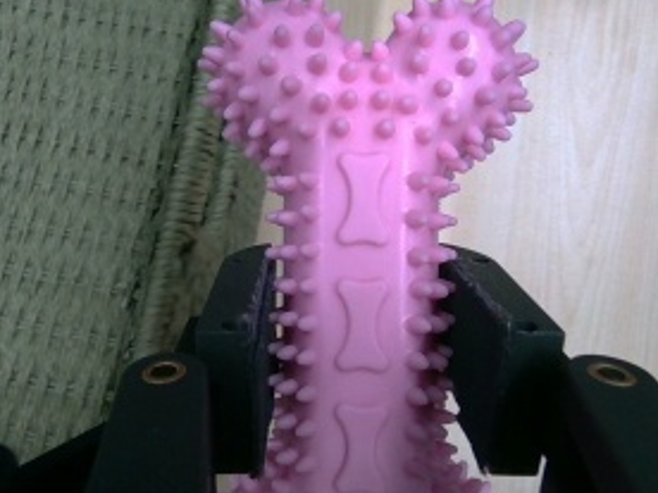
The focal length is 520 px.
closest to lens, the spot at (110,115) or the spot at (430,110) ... The spot at (430,110)
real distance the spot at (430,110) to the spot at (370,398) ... 0.042 metres
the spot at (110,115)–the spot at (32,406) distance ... 0.165 metres
